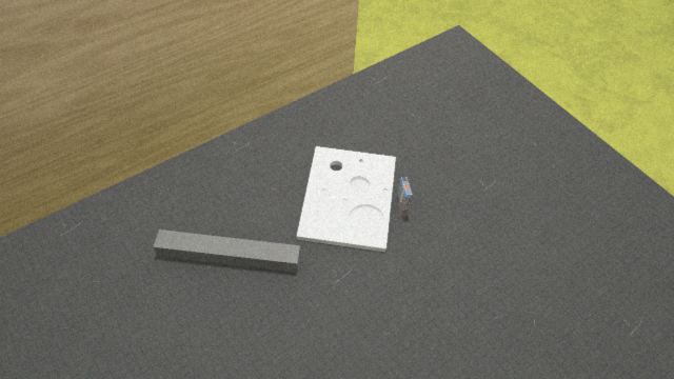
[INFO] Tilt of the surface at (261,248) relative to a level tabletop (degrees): 0
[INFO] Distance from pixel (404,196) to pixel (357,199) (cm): 7
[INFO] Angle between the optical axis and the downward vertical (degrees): 36
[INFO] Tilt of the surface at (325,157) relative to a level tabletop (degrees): 1
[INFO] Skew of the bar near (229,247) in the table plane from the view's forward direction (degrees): 86
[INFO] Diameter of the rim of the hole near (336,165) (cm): 2
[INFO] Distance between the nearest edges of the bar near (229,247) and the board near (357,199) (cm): 2
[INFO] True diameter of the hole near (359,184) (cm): 3
